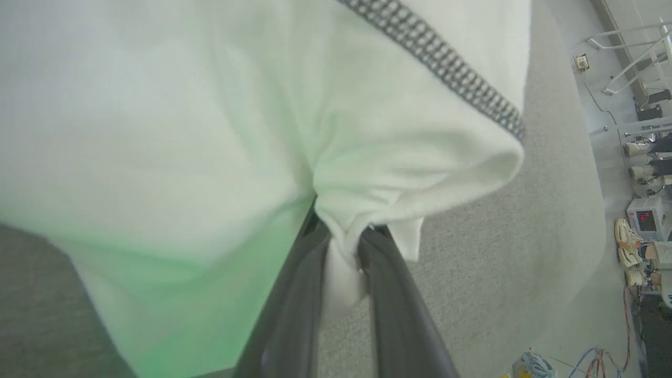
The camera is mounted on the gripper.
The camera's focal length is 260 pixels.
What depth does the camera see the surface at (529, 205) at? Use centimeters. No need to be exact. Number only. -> 24
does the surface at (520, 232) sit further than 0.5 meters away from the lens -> Nope
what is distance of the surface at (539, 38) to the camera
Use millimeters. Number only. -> 345
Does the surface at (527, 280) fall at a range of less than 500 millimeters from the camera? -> Yep
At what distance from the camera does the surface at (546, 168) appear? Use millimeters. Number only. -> 277
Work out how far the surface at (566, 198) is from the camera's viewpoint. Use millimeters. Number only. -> 292
